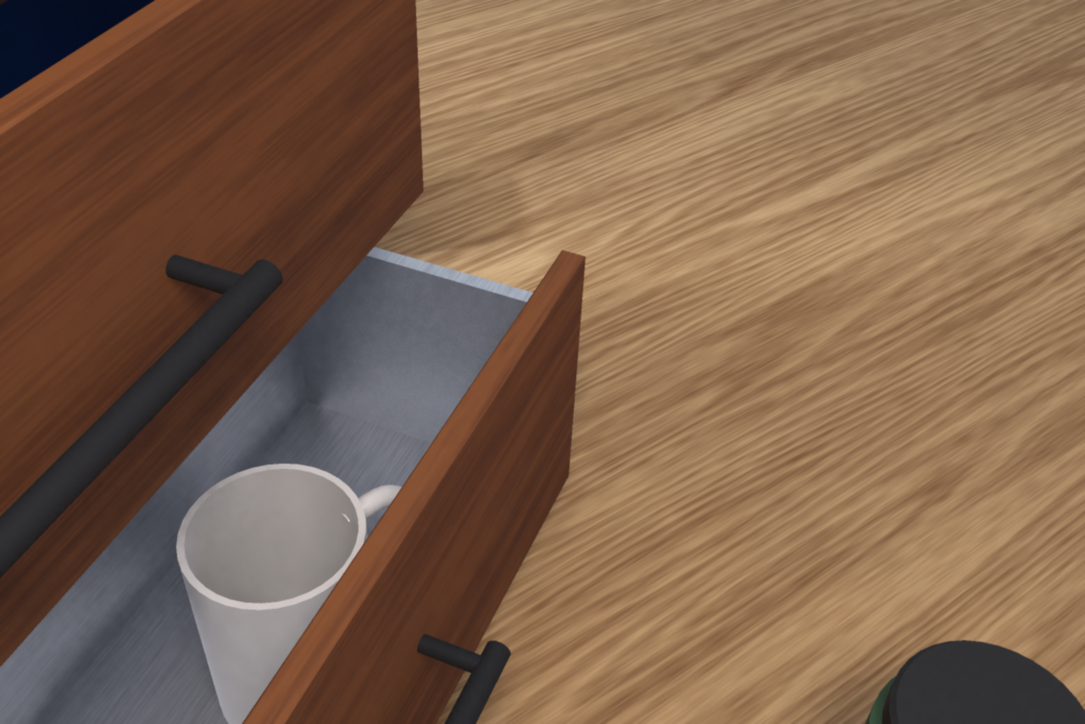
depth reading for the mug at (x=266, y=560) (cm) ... 52.5
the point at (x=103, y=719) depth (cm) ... 51.6
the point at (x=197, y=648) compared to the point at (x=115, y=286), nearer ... point at (x=115, y=286)
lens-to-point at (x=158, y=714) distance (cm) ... 51.9
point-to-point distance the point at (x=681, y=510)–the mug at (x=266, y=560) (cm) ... 23.2
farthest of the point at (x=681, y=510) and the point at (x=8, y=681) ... point at (x=681, y=510)
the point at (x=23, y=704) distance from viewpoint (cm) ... 49.5
